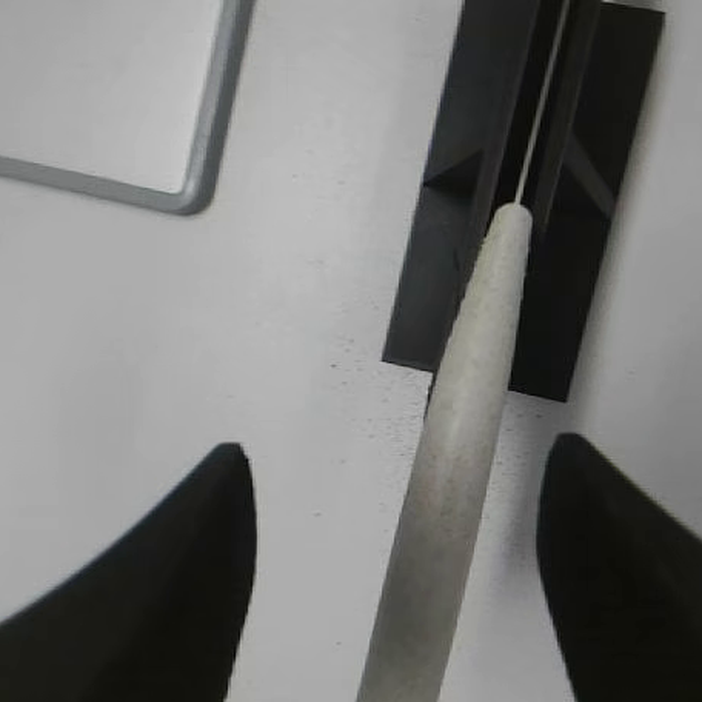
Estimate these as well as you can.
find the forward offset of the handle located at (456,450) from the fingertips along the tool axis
44 millimeters
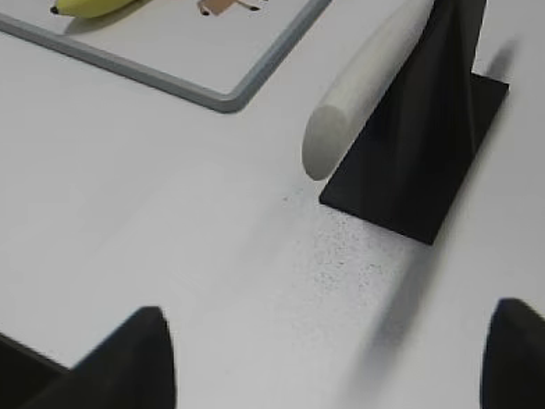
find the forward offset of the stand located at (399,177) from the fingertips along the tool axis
272 millimeters
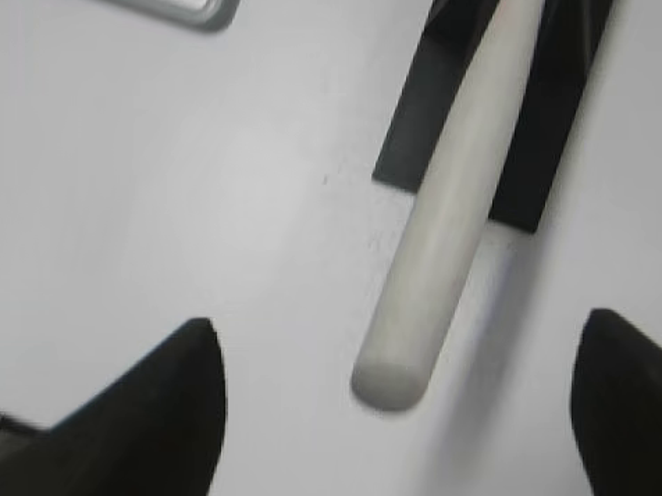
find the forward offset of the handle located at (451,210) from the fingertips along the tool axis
49 millimeters
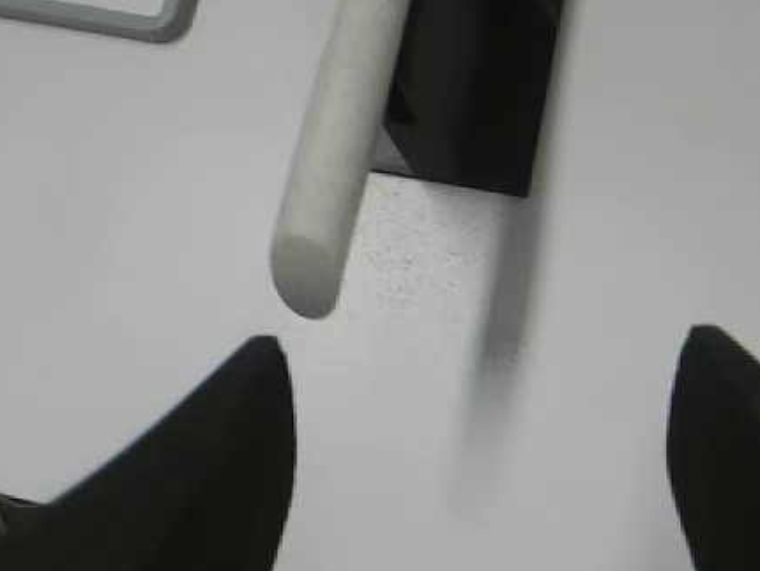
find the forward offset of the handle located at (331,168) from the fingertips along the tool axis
102 millimeters
